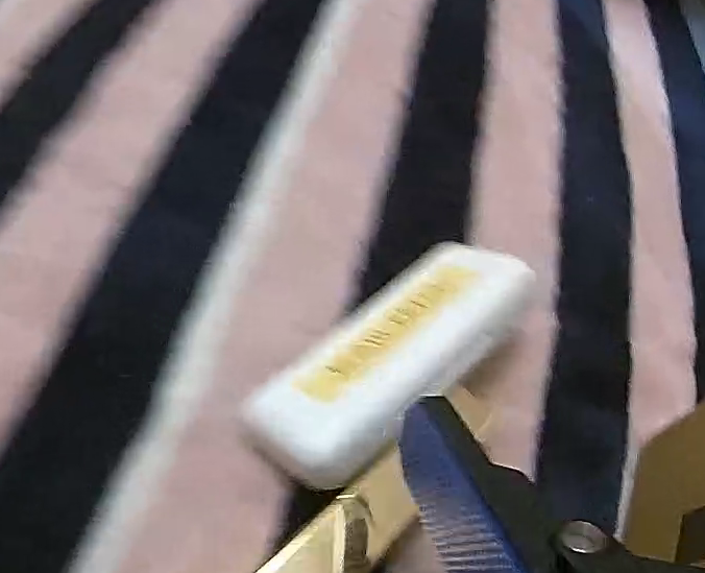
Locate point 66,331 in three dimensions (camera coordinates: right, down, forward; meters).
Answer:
(-0.077, 0.013, 0.162)

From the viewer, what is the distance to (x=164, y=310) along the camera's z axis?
172 mm

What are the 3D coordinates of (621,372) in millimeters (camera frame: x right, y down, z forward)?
(89, 28, 197)

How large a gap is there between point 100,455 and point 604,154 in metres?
0.215

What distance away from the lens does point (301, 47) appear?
0.787ft

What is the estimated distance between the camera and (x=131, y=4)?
23.5 centimetres

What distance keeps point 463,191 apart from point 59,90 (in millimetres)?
146

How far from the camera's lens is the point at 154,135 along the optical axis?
20.2 centimetres

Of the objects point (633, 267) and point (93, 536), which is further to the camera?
point (633, 267)

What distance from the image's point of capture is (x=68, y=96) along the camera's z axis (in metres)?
0.202

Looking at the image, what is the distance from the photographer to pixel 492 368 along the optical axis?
0.187 meters

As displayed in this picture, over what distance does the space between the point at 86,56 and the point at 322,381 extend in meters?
0.153

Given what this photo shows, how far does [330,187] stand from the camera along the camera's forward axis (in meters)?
0.207

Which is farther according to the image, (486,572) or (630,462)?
(630,462)

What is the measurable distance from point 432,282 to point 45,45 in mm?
168

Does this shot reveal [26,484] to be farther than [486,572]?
Yes

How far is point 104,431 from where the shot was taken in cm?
15.2

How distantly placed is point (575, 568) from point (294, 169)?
6.25 inches

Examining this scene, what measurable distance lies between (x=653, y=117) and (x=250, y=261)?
0.205 m

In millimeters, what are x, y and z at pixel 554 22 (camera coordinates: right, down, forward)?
(107, -126, 293)

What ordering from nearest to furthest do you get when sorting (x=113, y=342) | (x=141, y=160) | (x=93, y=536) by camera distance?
(x=93, y=536) → (x=113, y=342) → (x=141, y=160)

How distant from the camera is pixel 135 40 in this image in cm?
22.3

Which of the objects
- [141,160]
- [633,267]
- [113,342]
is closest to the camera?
[113,342]
